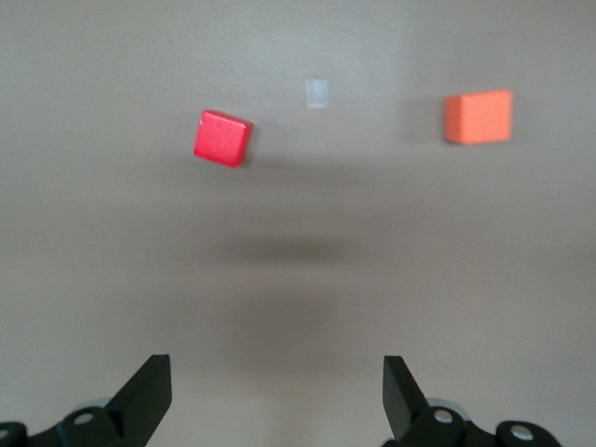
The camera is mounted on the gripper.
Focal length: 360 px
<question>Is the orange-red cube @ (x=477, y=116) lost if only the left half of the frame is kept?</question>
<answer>yes</answer>
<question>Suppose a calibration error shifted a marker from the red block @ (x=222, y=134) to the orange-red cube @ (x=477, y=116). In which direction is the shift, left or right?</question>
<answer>right</answer>
